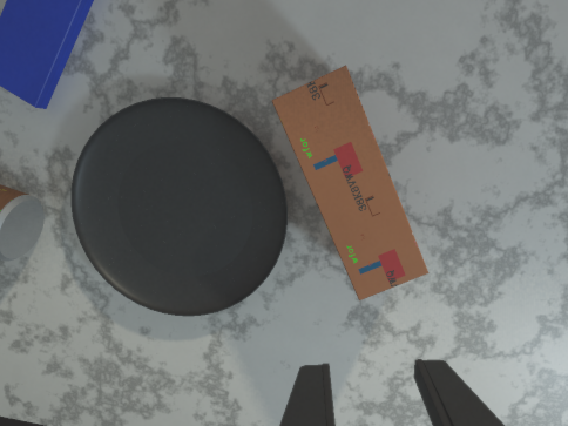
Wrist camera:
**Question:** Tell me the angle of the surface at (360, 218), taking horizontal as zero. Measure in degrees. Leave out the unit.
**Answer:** 0

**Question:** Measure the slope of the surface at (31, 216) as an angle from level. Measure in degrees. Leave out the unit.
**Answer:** 90

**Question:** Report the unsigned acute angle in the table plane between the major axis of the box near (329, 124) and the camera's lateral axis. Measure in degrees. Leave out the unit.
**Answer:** 65

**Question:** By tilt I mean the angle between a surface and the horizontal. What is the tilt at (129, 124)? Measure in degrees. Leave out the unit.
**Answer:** 25

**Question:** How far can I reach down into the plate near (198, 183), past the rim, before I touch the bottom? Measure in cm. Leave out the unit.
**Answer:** 2.0

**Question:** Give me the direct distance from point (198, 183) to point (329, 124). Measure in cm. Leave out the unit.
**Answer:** 18.6

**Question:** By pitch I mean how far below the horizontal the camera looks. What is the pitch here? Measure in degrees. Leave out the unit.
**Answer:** 79

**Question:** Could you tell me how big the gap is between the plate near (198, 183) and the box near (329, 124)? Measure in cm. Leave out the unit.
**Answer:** 3.0

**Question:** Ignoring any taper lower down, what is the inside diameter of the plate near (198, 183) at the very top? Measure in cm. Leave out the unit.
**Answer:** 23.2

